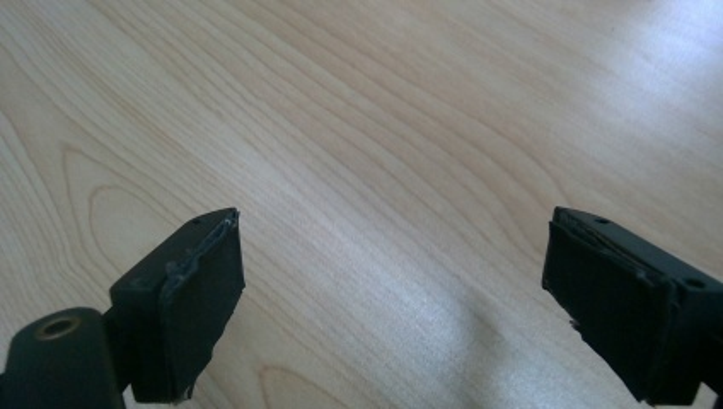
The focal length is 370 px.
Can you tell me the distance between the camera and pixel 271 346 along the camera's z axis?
120mm

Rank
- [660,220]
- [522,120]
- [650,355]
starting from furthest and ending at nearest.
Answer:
1. [522,120]
2. [660,220]
3. [650,355]

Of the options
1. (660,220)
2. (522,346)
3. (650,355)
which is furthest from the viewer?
(660,220)

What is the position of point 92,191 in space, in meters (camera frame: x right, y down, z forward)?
(-0.107, -0.005, 0.147)

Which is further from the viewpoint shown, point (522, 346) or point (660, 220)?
point (660, 220)

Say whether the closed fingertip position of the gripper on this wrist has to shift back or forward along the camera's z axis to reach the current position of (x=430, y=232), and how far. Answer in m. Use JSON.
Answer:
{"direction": "forward", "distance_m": 0.028}

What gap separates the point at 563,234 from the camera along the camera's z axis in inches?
3.40

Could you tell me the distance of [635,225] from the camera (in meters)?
0.143

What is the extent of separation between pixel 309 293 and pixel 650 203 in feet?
0.455

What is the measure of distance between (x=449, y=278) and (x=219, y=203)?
0.302 feet

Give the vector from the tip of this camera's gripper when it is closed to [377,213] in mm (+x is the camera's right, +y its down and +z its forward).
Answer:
(-2, -3, 31)

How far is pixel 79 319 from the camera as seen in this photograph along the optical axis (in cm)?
6.0

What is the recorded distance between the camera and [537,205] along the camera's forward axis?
147mm

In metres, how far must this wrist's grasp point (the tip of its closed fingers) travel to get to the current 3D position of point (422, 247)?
0.030

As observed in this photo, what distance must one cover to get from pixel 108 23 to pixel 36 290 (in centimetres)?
15.1

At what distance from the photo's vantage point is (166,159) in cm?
15.5

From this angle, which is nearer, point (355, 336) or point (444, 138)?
point (355, 336)

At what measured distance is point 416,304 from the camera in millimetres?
127

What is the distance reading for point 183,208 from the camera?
0.144 metres

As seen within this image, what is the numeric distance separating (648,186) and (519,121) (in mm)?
58

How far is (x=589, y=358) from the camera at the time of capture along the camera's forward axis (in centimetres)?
11.9

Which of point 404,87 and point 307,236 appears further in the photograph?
point 404,87

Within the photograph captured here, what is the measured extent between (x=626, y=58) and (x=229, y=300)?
219 millimetres

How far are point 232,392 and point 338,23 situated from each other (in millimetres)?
181

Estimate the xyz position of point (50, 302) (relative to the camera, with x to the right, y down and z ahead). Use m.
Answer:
(-0.106, 0.034, 0.126)

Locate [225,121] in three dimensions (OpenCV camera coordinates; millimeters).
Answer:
(-60, -37, 165)

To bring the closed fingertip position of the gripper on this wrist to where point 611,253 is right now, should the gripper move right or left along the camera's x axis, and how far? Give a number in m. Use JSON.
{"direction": "right", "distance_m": 0.041}
